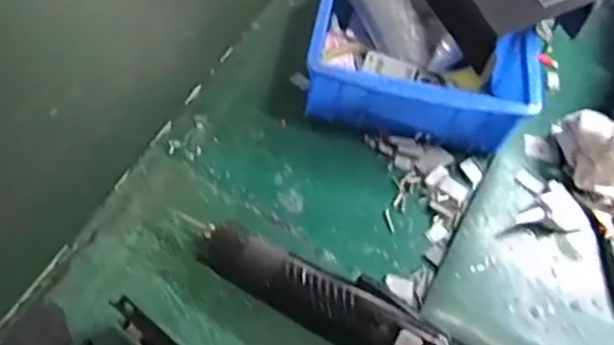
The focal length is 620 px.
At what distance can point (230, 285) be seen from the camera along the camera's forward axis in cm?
51.0

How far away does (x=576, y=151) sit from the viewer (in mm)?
611

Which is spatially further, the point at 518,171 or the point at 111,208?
the point at 518,171

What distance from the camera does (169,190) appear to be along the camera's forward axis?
0.552m

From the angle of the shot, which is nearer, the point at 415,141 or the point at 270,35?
the point at 415,141

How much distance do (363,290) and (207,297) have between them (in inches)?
4.90

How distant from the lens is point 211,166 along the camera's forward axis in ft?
1.885

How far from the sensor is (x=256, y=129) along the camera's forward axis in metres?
0.613

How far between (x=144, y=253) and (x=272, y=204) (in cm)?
12.4

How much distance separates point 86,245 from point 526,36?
447 millimetres

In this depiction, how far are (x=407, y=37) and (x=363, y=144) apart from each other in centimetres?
11.4

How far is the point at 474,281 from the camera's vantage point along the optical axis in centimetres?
54.5

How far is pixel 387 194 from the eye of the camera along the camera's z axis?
0.591 metres

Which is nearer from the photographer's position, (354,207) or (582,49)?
(354,207)

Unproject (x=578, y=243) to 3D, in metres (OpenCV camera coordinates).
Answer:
(0.227, 0.059, 0.576)

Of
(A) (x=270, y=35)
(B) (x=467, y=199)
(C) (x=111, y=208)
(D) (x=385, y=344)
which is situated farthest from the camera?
(A) (x=270, y=35)

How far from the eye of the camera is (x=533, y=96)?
1.844ft

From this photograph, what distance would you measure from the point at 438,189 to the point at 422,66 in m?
0.121

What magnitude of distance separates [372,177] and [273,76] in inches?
5.97

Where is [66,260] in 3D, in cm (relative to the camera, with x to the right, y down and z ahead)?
(-20.4, 7.4, 50.2)

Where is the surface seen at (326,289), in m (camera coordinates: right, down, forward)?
(0.012, 0.089, 0.488)

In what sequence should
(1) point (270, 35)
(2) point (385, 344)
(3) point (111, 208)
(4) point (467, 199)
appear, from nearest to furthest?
(2) point (385, 344) → (3) point (111, 208) → (4) point (467, 199) → (1) point (270, 35)

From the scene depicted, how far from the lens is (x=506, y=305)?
542mm
